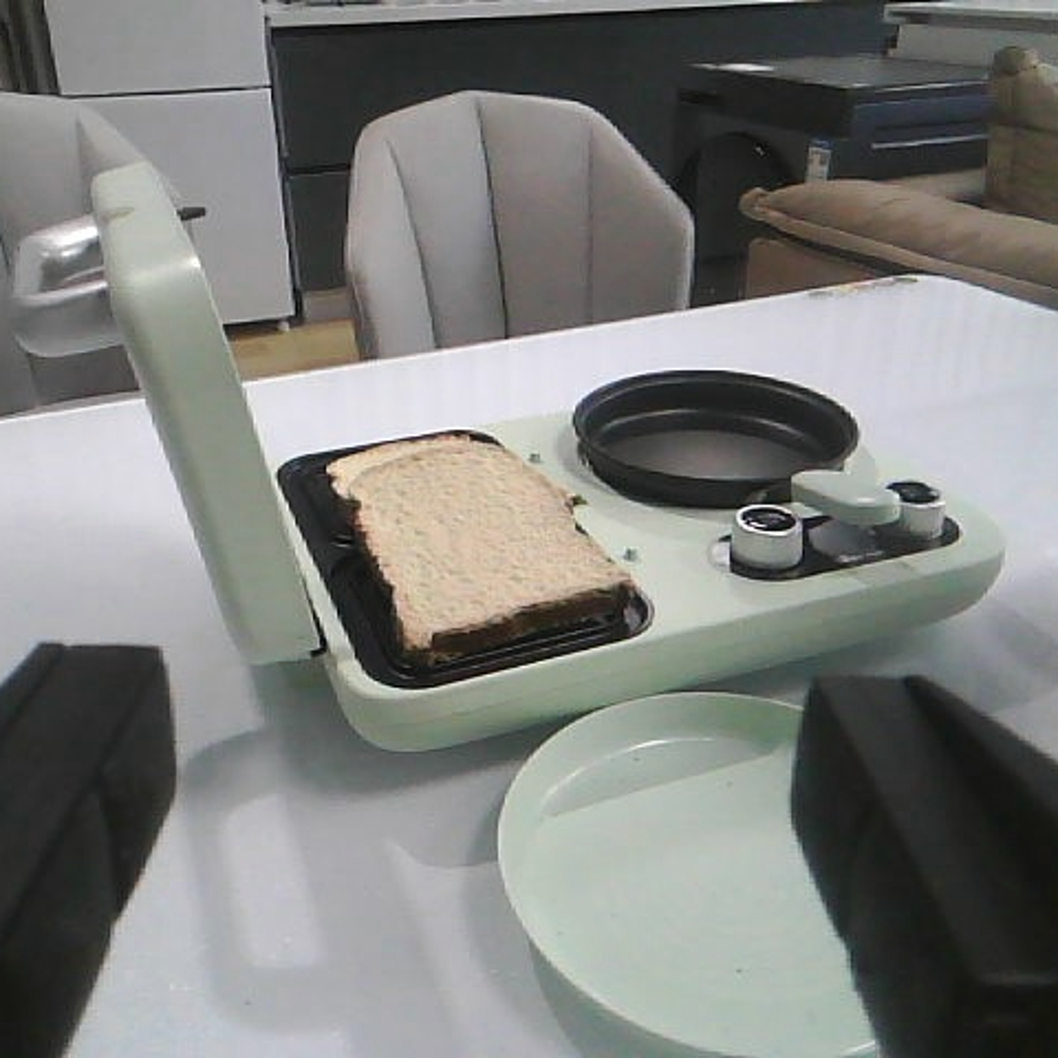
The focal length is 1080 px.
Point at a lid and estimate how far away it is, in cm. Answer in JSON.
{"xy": [162, 298], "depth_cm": 34.9}
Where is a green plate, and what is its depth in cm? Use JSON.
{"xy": [655, 876], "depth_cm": 42.4}
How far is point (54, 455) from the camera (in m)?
0.81
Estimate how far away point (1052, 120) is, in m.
1.79
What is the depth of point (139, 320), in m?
0.35
